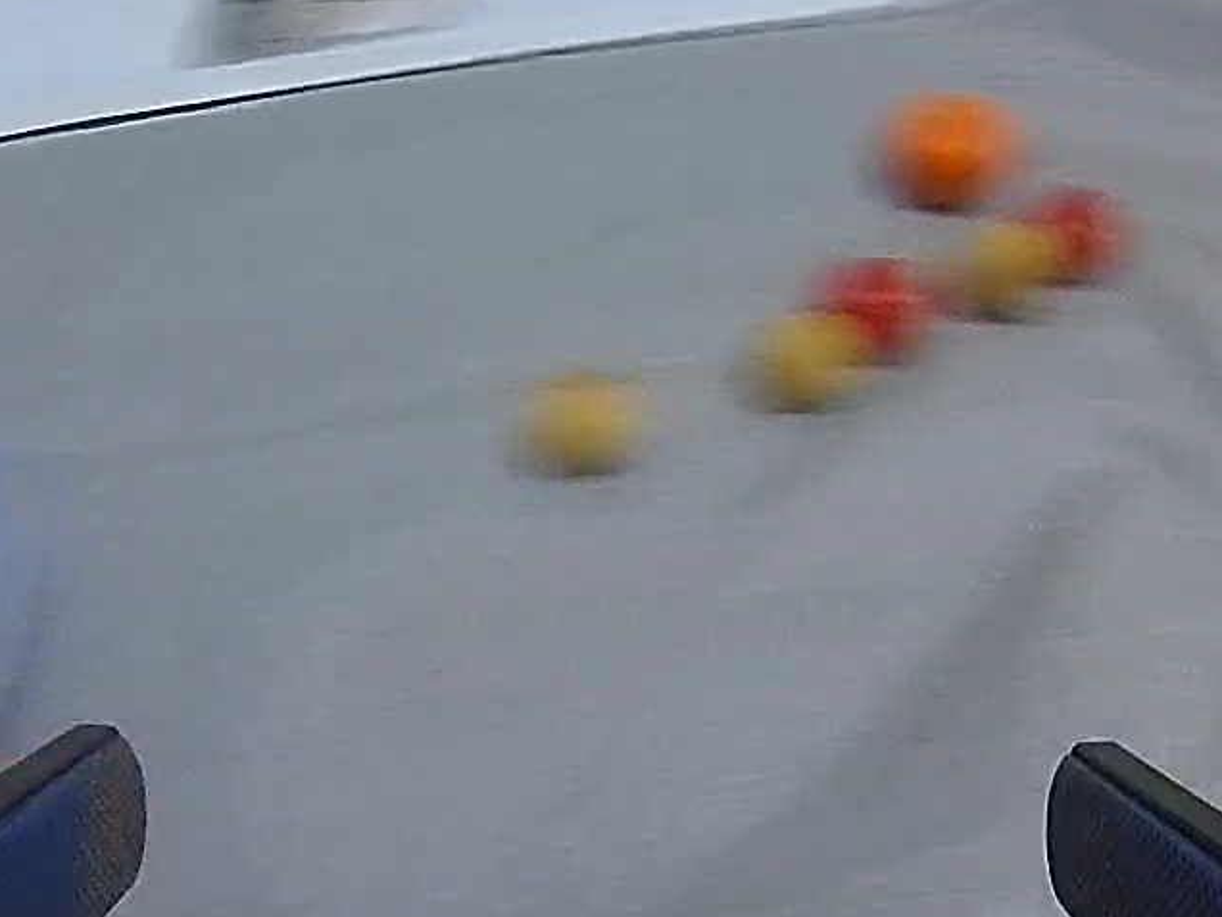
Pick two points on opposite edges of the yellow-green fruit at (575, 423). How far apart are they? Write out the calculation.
True size ≈ 3.3 cm
Edges: (523, 423), (644, 423)
Size in pixels = 644 - 523 = 121 px
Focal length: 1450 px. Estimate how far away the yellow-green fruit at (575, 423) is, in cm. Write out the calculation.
Depth = focal length × true size / size in pixels = 1450 × 3.3 / 121 = 39.5 cm
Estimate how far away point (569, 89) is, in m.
0.541
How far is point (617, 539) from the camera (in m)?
0.366
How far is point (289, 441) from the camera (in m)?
0.411
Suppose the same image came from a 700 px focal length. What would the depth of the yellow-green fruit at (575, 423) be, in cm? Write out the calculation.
Depth = focal length × true size / size in pixels = 700 × 3.3 / 121 = 19.1 cm
